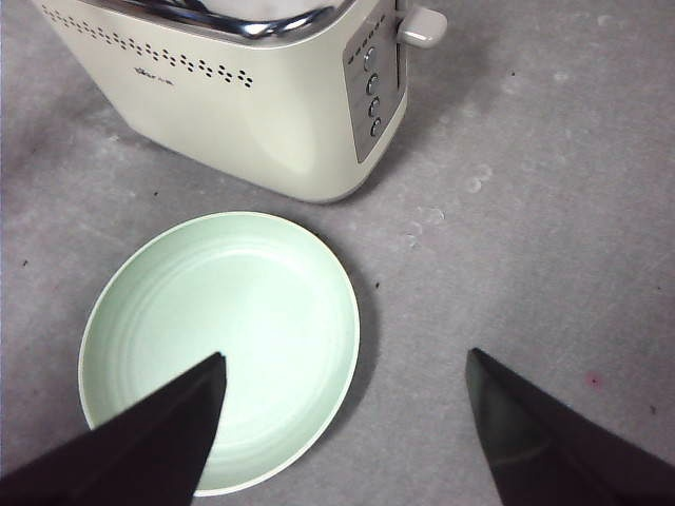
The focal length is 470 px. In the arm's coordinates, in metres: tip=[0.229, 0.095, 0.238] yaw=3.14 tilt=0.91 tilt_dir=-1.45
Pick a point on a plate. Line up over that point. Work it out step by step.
Plate: at (247, 287)
Going straight down, the gripper lands at: (397, 464)
Gap right in the picture ≈ -0.110 m
Gap up in the picture ≈ 0.126 m
Picture right, in the arm's axes = (cos(yaw), sin(yaw)) = (cos(3.14), sin(3.14)) = (-1.000, 0.002)
Picture up, in the arm's axes = (-sin(yaw), cos(yaw)) = (-0.002, -1.000)
Move = gap right × picture right + gap up × picture up = -0.110 × (-1.000, 0.002) + 0.126 × (-0.002, -1.000) = (0.110, -0.126) m
Goal = tip + move = (0.229, 0.095) + (0.110, -0.126) = (0.339, -0.031) m
Length of the move = √(0.110² + (-0.126)²) = 0.167 m
Lined up before moving (within 0.02 m)? 0.167 ≥ 0.02, so no
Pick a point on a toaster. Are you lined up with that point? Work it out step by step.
Toaster: at (282, 95)
Going straight down, the gripper lands at: (397, 464)
Gap right in the picture ≈ -0.049 m
Gap up in the picture ≈ 0.179 m
Picture right, in the arm's axes = (cos(yaw), sin(yaw)) = (cos(3.14), sin(3.14)) = (-1.000, 0.002)
Picture up, in the arm's axes = (-sin(yaw), cos(yaw)) = (-0.002, -1.000)
Move = gap right × picture right + gap up × picture up = -0.049 × (-1.000, 0.002) + 0.179 × (-0.002, -1.000) = (0.049, -0.179) m
Goal = tip + move = (0.229, 0.095) + (0.049, -0.179) = (0.278, -0.084) m
Length of the move = √(0.049² + (-0.179)²) = 0.186 m
Lined up (within 0.02 m)? 0.186 ≥ 0.02, so no
